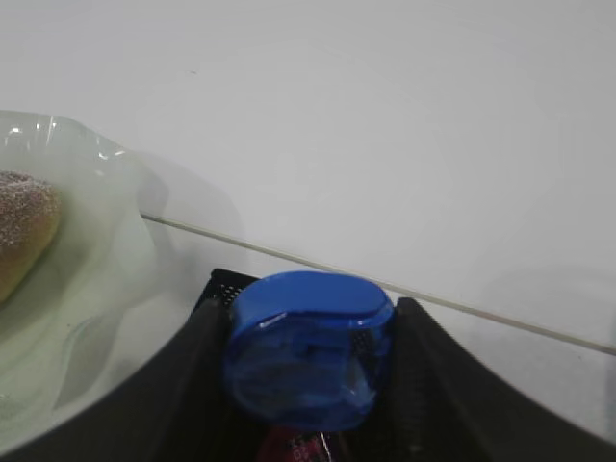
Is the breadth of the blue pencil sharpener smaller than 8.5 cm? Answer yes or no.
Yes.
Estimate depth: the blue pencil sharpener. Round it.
11 cm.
